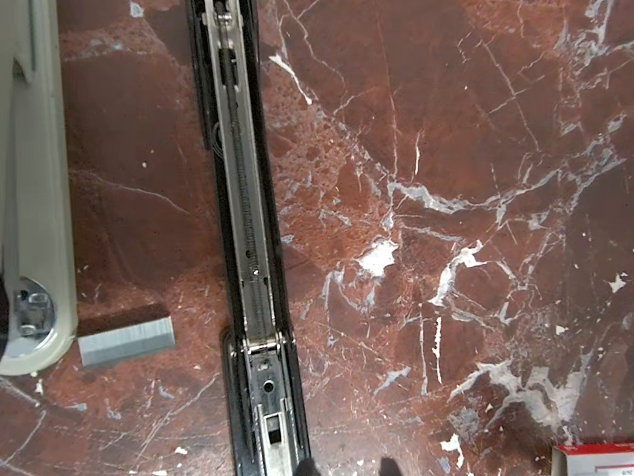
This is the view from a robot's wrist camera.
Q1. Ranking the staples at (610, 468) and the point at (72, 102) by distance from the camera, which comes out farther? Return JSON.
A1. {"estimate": "staples at (610, 468)"}

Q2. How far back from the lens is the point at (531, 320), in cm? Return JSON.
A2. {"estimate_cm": 22}

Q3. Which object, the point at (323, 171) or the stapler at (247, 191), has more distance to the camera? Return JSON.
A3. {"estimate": "point at (323, 171)"}

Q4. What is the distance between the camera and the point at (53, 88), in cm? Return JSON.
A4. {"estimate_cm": 17}

